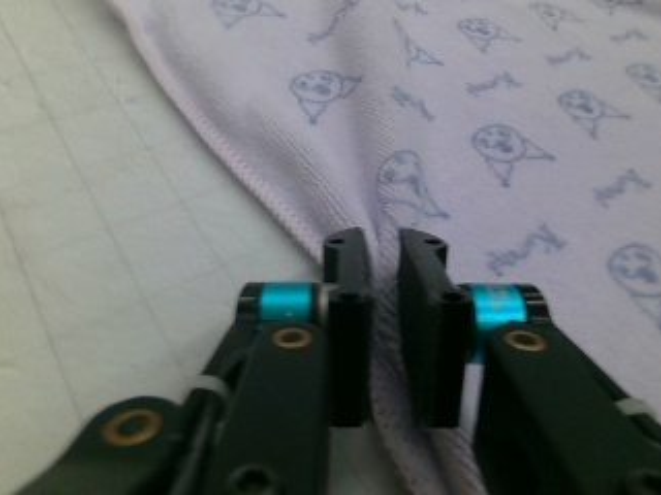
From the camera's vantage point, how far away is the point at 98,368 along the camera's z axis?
0.095 m

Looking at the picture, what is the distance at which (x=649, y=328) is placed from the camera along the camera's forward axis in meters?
0.111

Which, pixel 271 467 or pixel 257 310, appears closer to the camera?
pixel 271 467

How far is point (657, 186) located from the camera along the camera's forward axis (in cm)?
16.2

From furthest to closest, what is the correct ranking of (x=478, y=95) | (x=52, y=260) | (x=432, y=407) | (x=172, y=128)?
(x=478, y=95) → (x=172, y=128) → (x=52, y=260) → (x=432, y=407)

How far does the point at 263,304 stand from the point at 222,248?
44 millimetres

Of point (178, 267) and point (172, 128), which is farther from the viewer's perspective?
point (172, 128)

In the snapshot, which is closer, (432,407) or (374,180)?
(432,407)

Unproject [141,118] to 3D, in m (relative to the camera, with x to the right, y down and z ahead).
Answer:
(-0.059, -0.041, 0.141)

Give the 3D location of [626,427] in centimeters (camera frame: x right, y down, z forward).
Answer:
(3.4, 2.1, 5.1)

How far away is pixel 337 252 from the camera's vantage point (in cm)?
9.0

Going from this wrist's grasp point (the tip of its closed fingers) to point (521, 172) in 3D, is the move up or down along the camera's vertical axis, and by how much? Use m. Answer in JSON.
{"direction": "up", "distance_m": 0.033}

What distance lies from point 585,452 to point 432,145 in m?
0.118

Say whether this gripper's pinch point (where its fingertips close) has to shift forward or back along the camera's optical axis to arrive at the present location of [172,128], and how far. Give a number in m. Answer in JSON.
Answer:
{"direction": "forward", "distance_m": 0.026}

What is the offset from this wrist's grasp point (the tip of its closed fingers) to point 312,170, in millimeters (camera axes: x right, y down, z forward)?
(-16, -28, 4)

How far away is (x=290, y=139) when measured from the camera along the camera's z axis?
0.124 meters

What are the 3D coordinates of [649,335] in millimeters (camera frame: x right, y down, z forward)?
(79, 22, 109)

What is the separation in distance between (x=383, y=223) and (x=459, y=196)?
36 millimetres

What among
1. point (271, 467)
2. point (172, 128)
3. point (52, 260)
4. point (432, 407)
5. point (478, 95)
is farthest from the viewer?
point (478, 95)

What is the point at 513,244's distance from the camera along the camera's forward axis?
12.4 centimetres

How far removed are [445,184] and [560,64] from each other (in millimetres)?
113

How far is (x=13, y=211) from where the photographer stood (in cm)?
11.4

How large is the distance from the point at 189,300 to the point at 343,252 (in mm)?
43

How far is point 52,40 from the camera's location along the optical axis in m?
0.158

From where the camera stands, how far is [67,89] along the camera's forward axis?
14.4 centimetres

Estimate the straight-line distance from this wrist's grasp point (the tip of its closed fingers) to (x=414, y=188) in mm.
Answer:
28

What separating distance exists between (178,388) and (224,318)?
1.9cm
